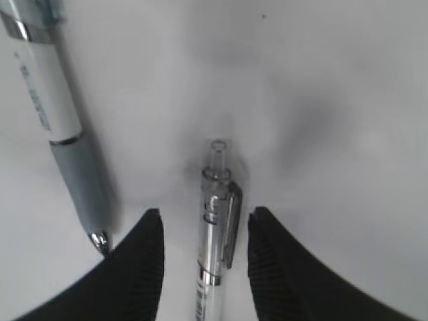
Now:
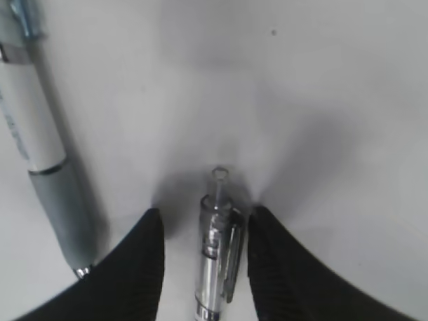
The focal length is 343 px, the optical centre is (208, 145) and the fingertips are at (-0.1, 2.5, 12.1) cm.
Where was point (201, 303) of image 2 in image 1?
[203, 267]
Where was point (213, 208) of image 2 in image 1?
[213, 177]
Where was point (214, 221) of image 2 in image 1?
[214, 188]
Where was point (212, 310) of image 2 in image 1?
[214, 274]
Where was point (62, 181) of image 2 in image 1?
[79, 152]
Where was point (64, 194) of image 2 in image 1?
[80, 164]
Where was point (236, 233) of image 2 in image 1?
[234, 203]
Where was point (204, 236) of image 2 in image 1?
[205, 203]
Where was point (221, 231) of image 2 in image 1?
[221, 198]
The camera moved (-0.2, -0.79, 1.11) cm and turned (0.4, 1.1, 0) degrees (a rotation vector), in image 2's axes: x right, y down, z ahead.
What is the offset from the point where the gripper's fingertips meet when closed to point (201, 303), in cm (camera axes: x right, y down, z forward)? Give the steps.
Same point in image 1: (203, 267)
Lens distortion: small
Corrected for the turn = (203, 267) rotated by (-0.4, -1.1, 0) degrees = (196, 270)
Disparity in y = 270 - 303 = -33 px
Pixels from centre = 270 - 145 = 125 px
Depth = (focal length * move down - pixels from centre * move ahead) / disparity = (343 * (-0.79) - 125 * 1.11) / (-33) = (-270.97 - 138.75) / (-33) = -409.72 / (-33) = 12.4 cm
Right of the camera = (x - centre x) * depth / focal length = (201 - 208) * 12.4 / 343 = -0.3 cm
Down from the camera = (y - centre y) * depth / focal length = (303 - 145) * 12.4 / 343 = 5.7 cm
From the fingertips = (right, down, depth) - fingertips = (-0.3, 5.7, 12.4) - (-0.1, 2.5, 12.1) = (-0.2, 3.2, 0.3) cm
Between the fingers? no
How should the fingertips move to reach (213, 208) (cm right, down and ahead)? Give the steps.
Same point in image 1: (213, 177)
Lens distortion: small
Corrected for the turn = (213, 177) rotated by (-0.4, -1.1, 0) degrees = (206, 179)
Disparity in y = 179 - 208 = -29 px
Pixels from centre = 179 - 145 = 34 px
Depth = (focal length * move down - pixels from centre * move ahead) / disparity = (343 * (-0.79) - 34 * 1.11) / (-29) = (-270.97 - 37.74) / (-29) = -308.71 / (-29) = 10.6 cm
Right of the camera = (x - centre x) * depth / focal length = (213 - 208) * 10.6 / 343 = 0.2 cm
Down from the camera = (y - centre y) * depth / focal length = (208 - 145) * 10.6 / 343 = 1.9 cm
From the fingertips = (right, down, depth) - fingertips = (0.2, 1.9, 10.6) - (-0.1, 2.5, 12.1) = (0.3, -0.6, -1.5) cm
Between the fingers? maybe
